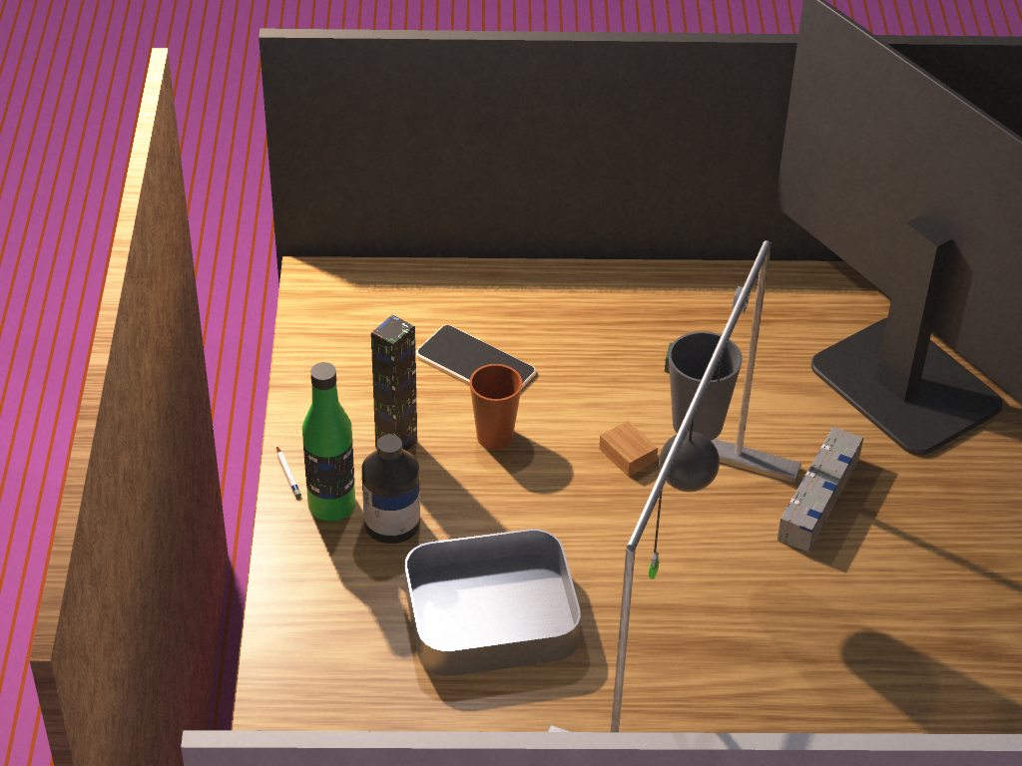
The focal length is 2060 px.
* **distance the box at column 394, row 380 to the spot at column 717, row 423:** 0.42 m
* **Distance (the pen at column 288, row 473, the bottle at column 328, row 449):** 0.15 m
* **the pen at column 288, row 473 camera distance:** 2.61 m
* **Euclidean the spot at column 378, row 369–the spot at column 404, row 474:** 0.15 m
* **true distance the spot at column 718, row 442 to the spot at column 850, row 385:** 0.22 m
